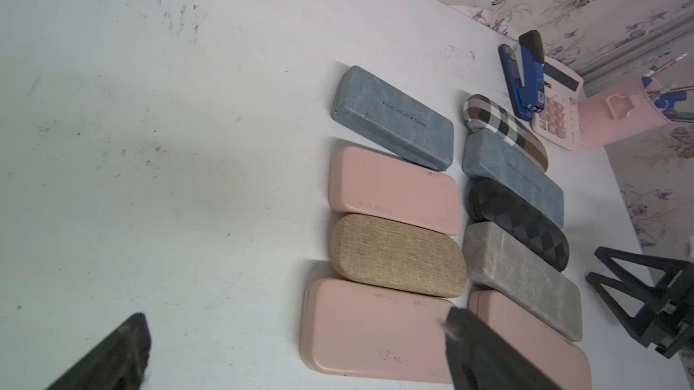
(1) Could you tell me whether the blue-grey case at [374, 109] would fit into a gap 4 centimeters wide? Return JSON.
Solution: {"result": false}
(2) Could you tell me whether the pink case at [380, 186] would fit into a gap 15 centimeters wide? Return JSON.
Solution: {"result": true}
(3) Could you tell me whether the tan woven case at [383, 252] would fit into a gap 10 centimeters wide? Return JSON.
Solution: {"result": true}
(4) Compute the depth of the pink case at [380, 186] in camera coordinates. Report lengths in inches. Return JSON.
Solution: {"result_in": 12.9}
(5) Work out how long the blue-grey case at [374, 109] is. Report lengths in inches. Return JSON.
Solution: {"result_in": 6.6}
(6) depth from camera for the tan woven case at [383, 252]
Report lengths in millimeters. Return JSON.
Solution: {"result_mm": 297}
